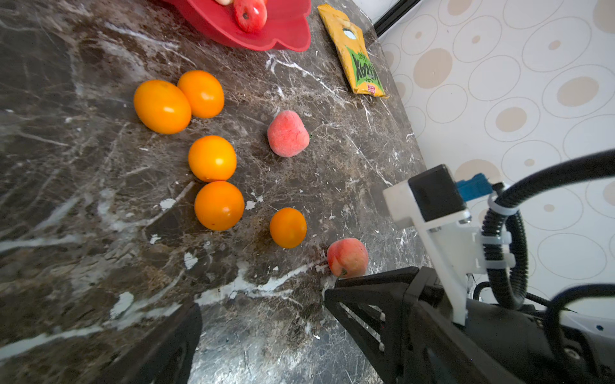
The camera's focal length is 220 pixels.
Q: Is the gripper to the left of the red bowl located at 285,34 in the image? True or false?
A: False
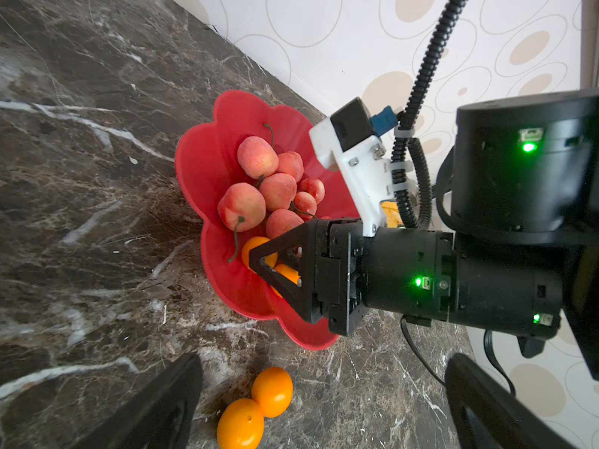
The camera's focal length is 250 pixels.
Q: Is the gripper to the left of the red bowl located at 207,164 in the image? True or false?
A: False
